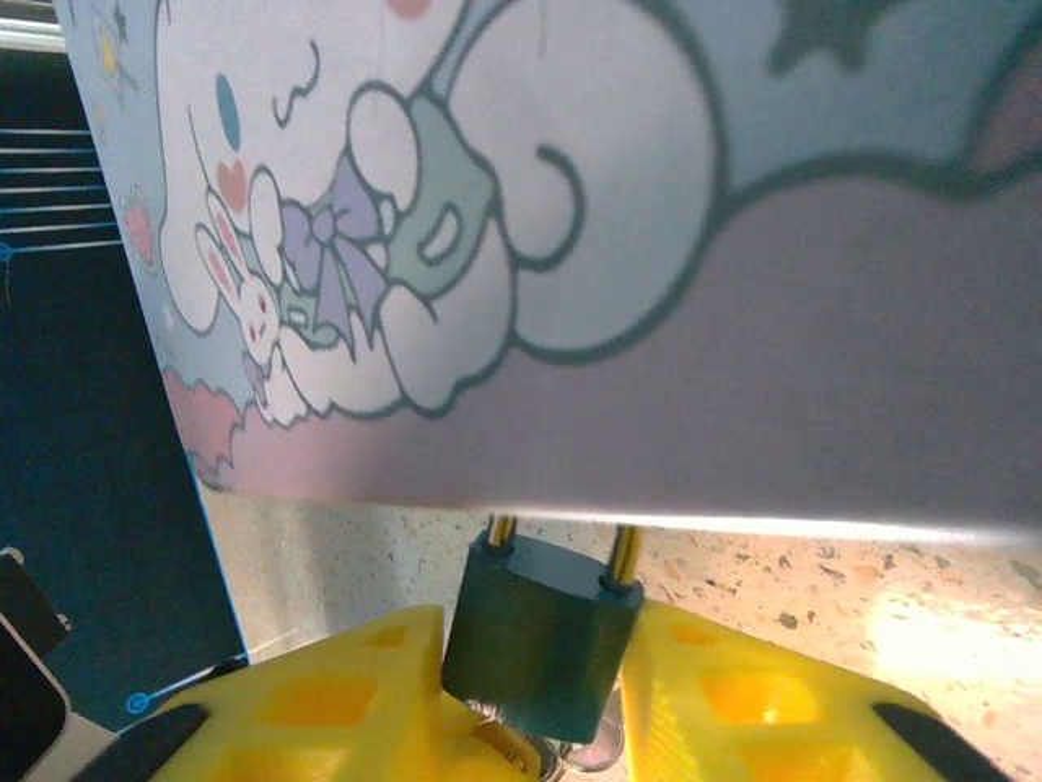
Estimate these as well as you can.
Query: Jaw opening for the padlock?
Result: My estimate is 22 mm.
